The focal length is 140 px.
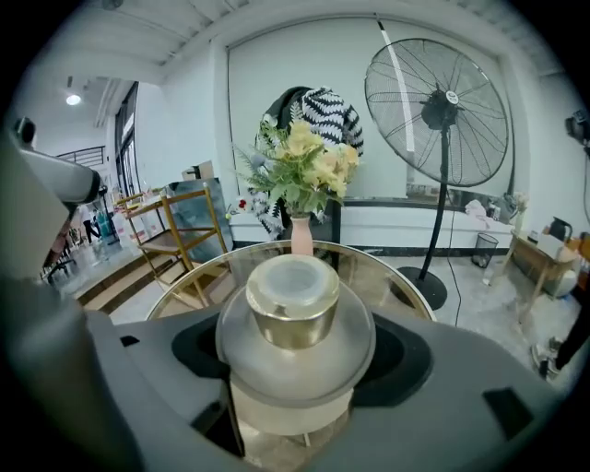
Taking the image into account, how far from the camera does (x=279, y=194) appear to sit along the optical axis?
0.712 feet

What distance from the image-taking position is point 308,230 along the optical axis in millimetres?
335

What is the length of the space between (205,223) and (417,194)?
1.957m

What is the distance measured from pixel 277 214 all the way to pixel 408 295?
63.3 cm

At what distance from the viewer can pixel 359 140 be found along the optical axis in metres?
0.662

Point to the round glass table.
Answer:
(399,281)

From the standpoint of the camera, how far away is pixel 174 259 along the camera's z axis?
1006mm

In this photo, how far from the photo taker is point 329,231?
788 mm

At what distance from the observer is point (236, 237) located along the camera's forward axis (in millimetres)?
1505

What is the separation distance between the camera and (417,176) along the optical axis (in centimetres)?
92.1

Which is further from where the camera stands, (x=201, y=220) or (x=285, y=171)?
(x=201, y=220)

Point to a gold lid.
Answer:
(294,309)

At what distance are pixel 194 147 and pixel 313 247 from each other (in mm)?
1723

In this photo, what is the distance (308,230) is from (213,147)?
1.467 m

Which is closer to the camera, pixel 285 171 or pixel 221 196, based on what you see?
pixel 285 171

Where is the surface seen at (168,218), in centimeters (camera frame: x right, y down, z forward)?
(-50.6, -6.6, 43.6)

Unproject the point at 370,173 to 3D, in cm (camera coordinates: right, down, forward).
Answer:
(63.9, -53.2, 105.6)

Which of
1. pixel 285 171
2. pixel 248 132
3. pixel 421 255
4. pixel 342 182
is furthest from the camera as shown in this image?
pixel 248 132

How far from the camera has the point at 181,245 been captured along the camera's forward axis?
1.637ft
